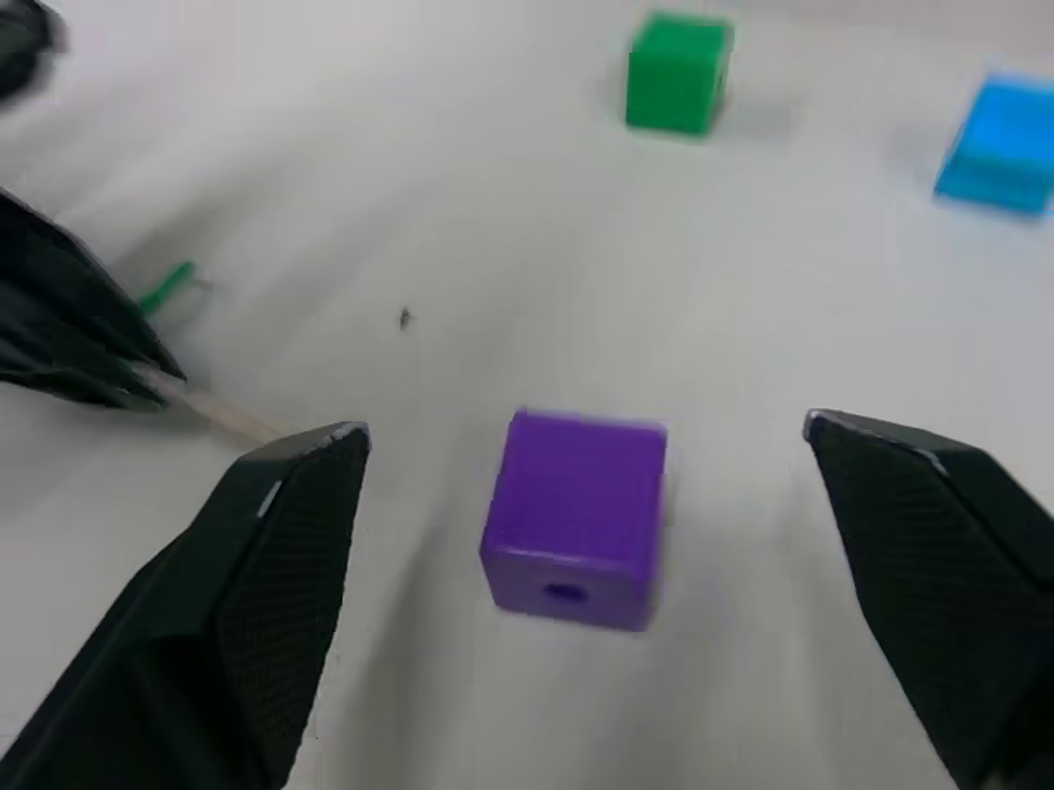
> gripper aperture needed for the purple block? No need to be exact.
28 mm
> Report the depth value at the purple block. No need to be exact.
104 mm
